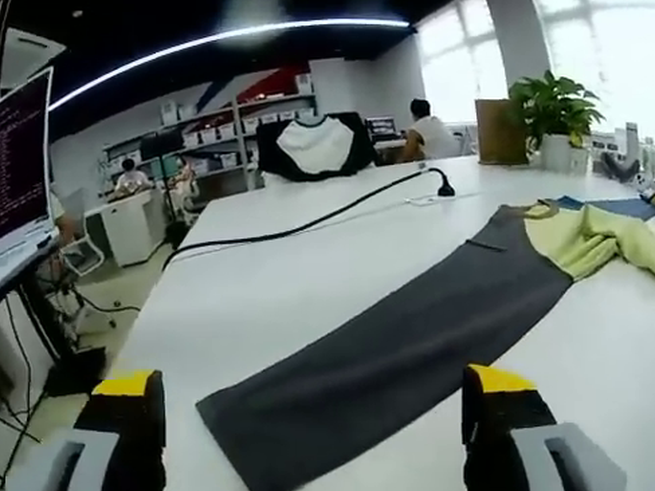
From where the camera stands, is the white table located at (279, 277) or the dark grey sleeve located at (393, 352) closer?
dark grey sleeve
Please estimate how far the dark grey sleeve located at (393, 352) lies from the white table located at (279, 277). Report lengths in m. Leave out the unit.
0.17
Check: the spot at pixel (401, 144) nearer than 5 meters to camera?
yes
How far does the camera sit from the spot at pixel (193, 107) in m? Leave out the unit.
4.32
